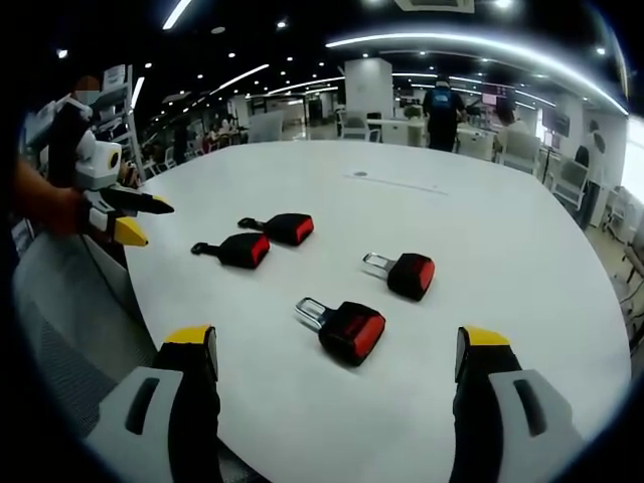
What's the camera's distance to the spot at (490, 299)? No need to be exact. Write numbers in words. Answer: twenty centimetres
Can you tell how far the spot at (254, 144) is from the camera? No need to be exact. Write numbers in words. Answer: one hundred forty-one centimetres
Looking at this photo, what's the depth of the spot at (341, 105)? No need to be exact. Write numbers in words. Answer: four hundred ninety-seven centimetres
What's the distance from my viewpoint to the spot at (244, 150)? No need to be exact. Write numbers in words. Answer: one hundred twenty-six centimetres
